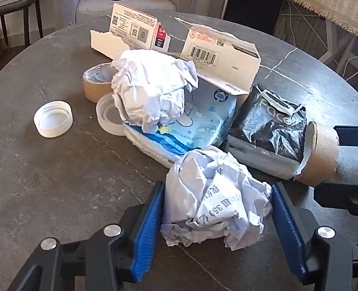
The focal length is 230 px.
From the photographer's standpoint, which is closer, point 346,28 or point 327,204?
point 327,204

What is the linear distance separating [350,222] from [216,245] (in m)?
0.10

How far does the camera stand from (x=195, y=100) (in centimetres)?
16.4

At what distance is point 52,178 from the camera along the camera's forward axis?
0.13 meters

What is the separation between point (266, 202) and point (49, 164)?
134 millimetres

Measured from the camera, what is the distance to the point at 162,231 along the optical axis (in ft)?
0.35

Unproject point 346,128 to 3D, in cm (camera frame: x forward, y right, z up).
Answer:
(15.5, 13.9, 1.3)

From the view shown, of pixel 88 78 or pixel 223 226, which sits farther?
pixel 88 78

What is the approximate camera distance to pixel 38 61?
0.723 ft

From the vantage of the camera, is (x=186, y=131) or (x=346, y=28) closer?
(x=186, y=131)

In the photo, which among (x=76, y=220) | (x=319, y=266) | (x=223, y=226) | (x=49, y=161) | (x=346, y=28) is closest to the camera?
(x=319, y=266)

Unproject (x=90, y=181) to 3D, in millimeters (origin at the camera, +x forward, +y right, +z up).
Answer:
(134, -55, -22)

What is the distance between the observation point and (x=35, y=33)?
129.7 cm

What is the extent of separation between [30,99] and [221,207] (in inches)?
7.40

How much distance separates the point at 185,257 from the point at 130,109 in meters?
0.08

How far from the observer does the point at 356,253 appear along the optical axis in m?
0.06

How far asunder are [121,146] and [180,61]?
69 mm

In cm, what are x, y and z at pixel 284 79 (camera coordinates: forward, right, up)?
(25.1, 12.8, 8.0)

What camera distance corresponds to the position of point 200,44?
0.18m

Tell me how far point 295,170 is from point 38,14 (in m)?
1.68

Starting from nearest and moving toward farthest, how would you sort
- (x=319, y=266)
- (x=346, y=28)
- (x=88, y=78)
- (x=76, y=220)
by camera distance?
1. (x=319, y=266)
2. (x=76, y=220)
3. (x=88, y=78)
4. (x=346, y=28)

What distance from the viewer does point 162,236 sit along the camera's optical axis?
116 mm

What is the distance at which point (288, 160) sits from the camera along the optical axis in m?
0.13
